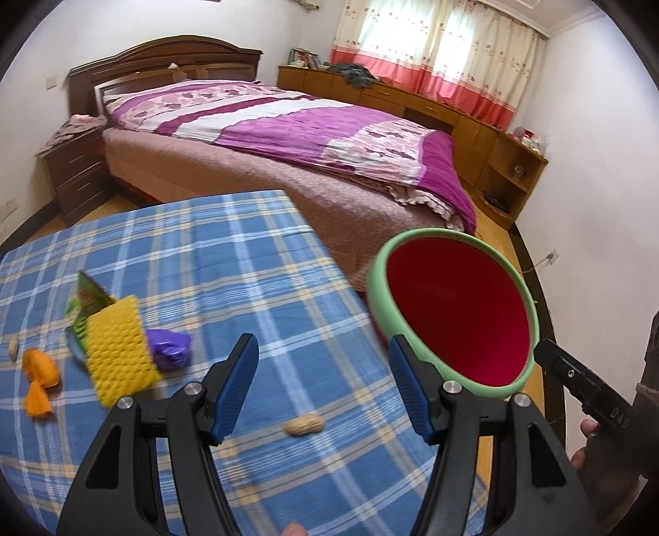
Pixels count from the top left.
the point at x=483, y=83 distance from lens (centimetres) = 191
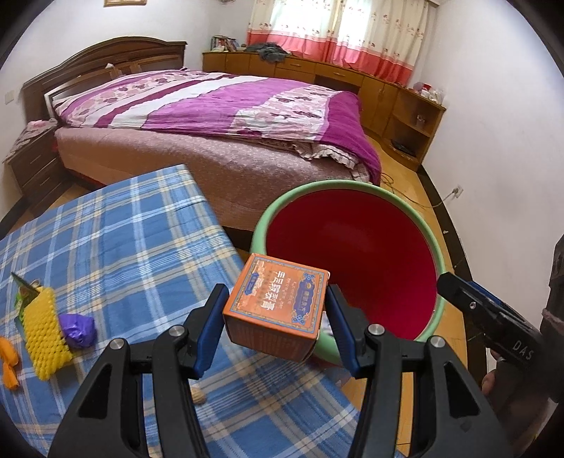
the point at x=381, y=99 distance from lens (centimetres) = 203
